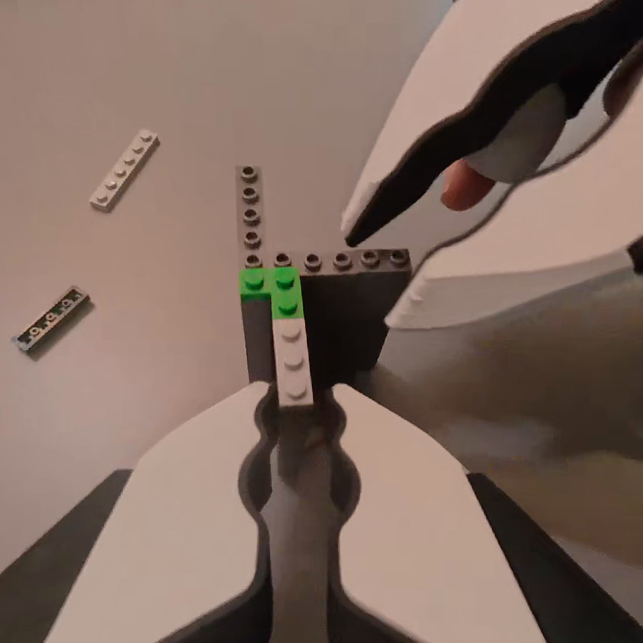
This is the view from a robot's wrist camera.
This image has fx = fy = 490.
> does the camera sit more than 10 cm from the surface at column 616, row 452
Yes.
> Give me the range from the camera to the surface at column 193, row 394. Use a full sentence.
Measured from the camera, the surface at column 193, row 394 is 18.3 cm away.
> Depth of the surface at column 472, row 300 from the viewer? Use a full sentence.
The distance from the camera to the surface at column 472, row 300 is 11.8 cm.
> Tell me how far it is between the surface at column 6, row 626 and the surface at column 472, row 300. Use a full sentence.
The vector from the surface at column 6, row 626 to the surface at column 472, row 300 has a length of 10.7 cm.
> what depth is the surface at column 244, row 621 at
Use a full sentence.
From the viewpoint of this photo, the surface at column 244, row 621 is 6.2 cm away.
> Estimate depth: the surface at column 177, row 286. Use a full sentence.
From the lens, the surface at column 177, row 286 is about 20.9 cm away.
